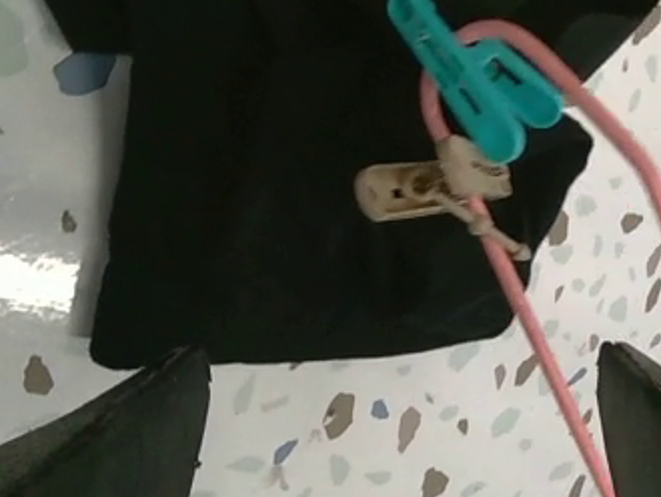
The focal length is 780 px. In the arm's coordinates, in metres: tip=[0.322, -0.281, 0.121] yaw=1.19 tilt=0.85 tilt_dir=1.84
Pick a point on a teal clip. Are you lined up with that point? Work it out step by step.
Teal clip: pixel (499, 95)
Where the gripper would land, going straight down: (184, 230)
Error right in the image ≈ 0.048 m
Error up in the image ≈ 0.041 m
Image right, in the arm's axes = (cos(yaw), sin(yaw)) = (cos(1.19), sin(1.19)) = (0.372, 0.928)
Image up, in the arm's axes = (-sin(yaw), cos(yaw)) = (-0.928, 0.372)
Move = error right × image right + error up × image up = 0.048 × (0.372, 0.928) + 0.041 × (-0.928, 0.372) = (-0.020, 0.060) m
Goal = tip + move = (0.322, -0.281) + (-0.020, 0.060) = (0.302, -0.221) m
Distance to move = √((-0.020)² + 0.060²) = 0.063 m
Lined up (within 0.02 m)? 0.063 ≥ 0.02, so no
